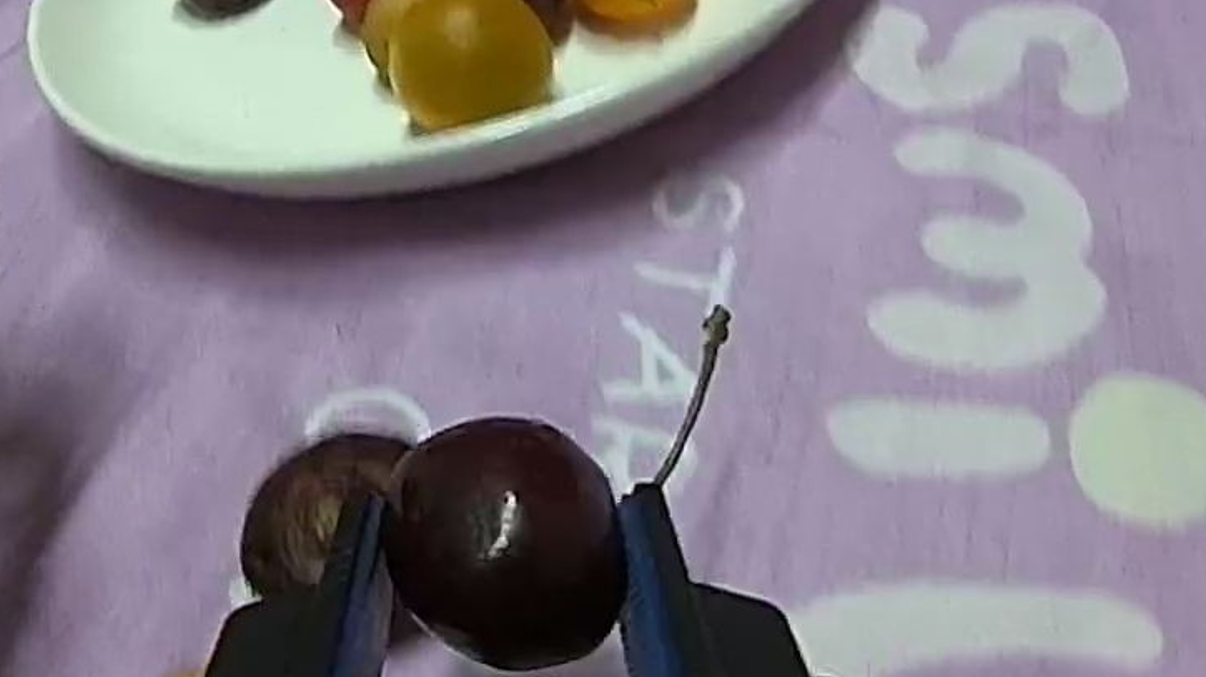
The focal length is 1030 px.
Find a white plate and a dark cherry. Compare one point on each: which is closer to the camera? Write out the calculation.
White plate: pixel (270, 100), depth ~ 26.8 cm
Dark cherry: pixel (501, 521), depth ~ 10.5 cm
Depths: 10.5 < 26.8
Closer to the camera: dark cherry
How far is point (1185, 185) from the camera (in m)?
0.190
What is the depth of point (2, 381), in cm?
23.0
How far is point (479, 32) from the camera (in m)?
0.219
